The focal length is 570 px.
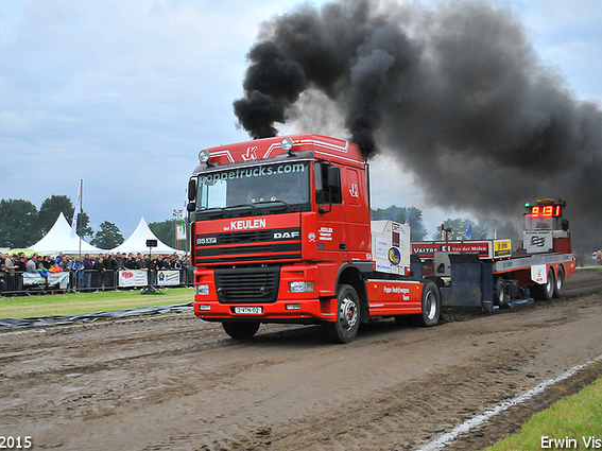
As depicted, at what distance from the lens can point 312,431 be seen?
4.68 metres

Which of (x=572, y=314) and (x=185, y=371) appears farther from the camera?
(x=572, y=314)

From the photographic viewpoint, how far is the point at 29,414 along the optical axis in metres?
5.05

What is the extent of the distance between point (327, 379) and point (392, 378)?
762mm

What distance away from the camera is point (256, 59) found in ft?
46.6

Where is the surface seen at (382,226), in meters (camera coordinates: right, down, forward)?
(1.52, 0.02, 10.71)

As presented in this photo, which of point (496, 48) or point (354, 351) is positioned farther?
point (496, 48)

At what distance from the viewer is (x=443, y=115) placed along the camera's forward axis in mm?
21468

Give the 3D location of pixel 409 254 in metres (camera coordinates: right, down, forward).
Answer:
(2.20, 0.58, 11.73)

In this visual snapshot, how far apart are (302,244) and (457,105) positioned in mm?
15489

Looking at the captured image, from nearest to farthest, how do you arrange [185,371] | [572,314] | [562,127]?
[185,371], [572,314], [562,127]

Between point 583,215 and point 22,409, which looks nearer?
point 22,409

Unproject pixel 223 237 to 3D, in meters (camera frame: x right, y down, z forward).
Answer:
(-1.24, 0.19, 9.12)

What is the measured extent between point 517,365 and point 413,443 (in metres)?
3.58

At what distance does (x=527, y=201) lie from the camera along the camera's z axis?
92.7ft

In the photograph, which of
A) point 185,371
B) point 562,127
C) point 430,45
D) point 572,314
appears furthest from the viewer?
point 562,127

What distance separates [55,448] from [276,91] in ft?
36.6

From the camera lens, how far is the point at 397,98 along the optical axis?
16010 millimetres

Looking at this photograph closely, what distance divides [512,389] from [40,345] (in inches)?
293

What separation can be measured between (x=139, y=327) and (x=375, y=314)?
17.5 feet

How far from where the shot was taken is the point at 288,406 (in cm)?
543

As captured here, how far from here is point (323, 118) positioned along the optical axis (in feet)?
54.4

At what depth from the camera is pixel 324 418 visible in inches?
198
